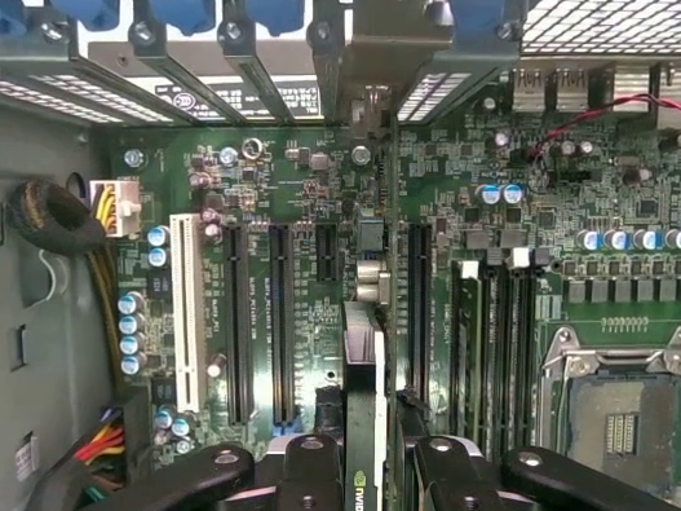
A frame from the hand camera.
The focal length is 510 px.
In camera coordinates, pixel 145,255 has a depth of 22.8 centimetres.
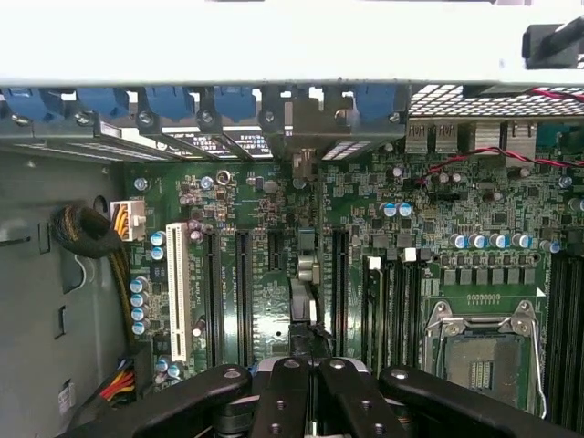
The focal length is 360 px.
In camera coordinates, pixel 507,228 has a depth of 23.1 centimetres.
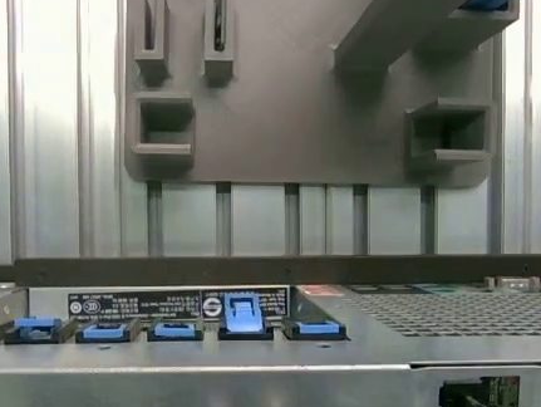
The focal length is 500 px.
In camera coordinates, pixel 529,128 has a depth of 31.2 centimetres.
